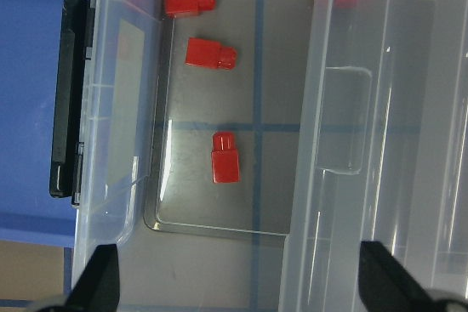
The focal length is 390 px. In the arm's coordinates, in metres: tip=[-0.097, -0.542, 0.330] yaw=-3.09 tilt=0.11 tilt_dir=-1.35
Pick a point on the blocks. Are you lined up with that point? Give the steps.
Blocks: pixel (225, 156)
Where the gripper would land: (224, 158)
Offset right in the image ≈ 0.001 m
Offset up in the image ≈ 0.004 m
Image right, in the arm's axes = (cos(yaw), sin(yaw)) = (cos(-3.09), sin(-3.09)) = (-0.999, -0.052)
Image up, in the arm's axes = (-sin(yaw), cos(yaw)) = (0.052, -0.999)
Move = offset right × image right + offset up × image up = 0.001 × (-0.999, -0.052) + 0.004 × (0.052, -0.999) = (-0.001, -0.004) m
Target = tip + move = (-0.097, -0.542) + (-0.001, -0.004) = (-0.098, -0.546) m
Length of the move = √((-0.001)² + (-0.004)²) = 0.004 m
Lined up (within 0.02 m)? 0.004 < 0.02, so yes
